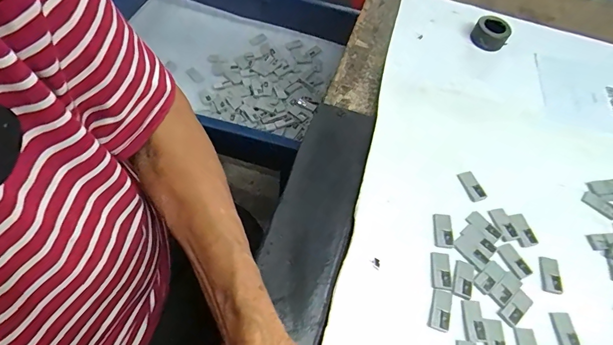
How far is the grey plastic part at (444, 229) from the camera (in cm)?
30.1
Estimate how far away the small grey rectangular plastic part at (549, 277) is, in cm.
29.3
